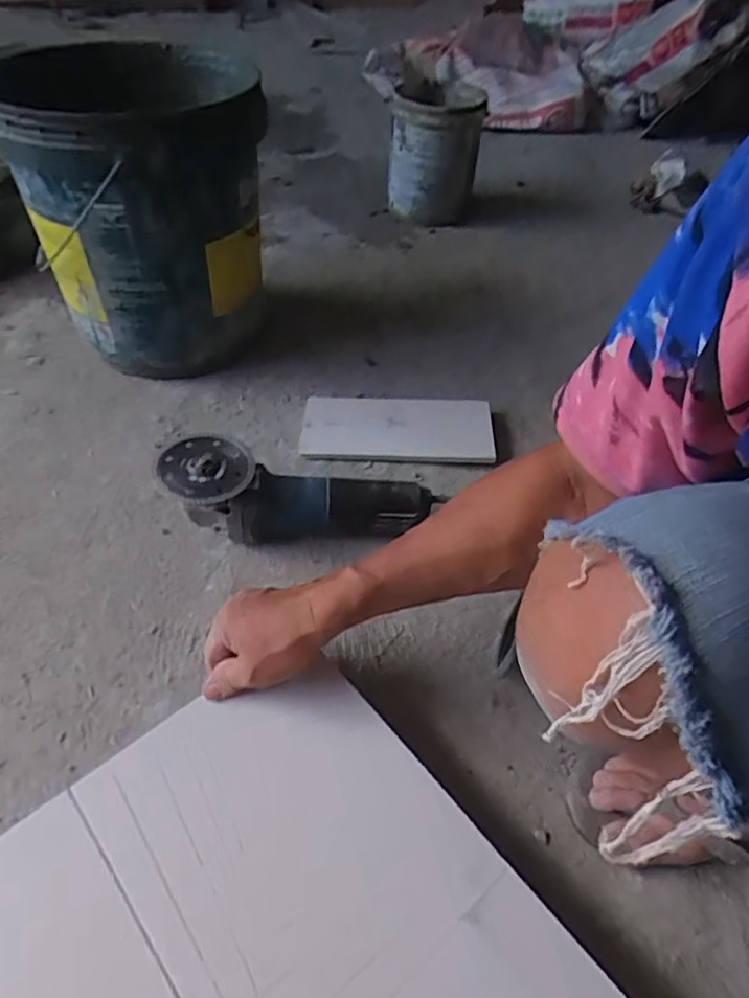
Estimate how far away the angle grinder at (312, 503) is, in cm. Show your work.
Edge pixels: (157, 458), (421, 521)
True size ≈ 29.0 cm
Size in pixels = √((421 − 157)² + (521 − 458)²) = 271 px
Focal length ≈ 630 px
Depth = focal length × true size ÷ size in pixels = 630 × 29.0 ÷ 271 = 67.4 cm
